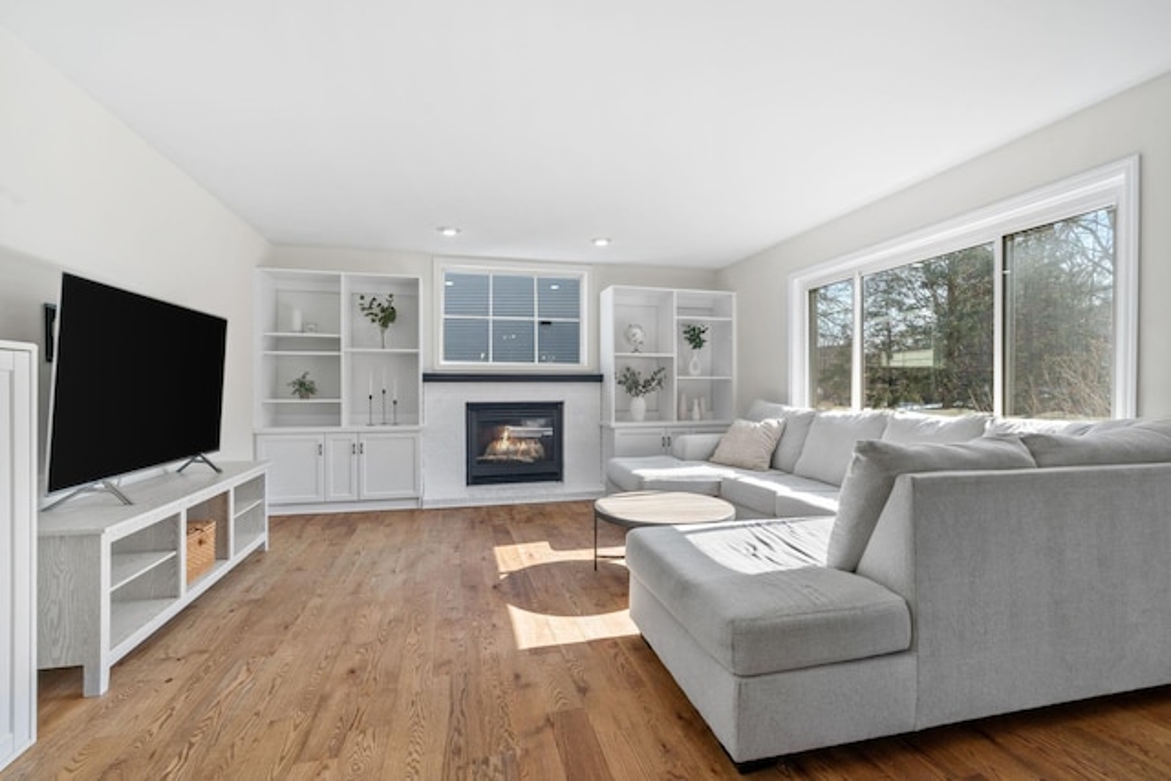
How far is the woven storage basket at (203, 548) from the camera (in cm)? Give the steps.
Edge pixels: (201, 520), (201, 578)
Physical size ≈ 28.6 cm
Apparent size = 578 − 520 = 58 px
Focal length ≈ 560 px
Depth = focal length × physical size ÷ apparent size = 560 × 28.6 ÷ 58 = 276.1 cm
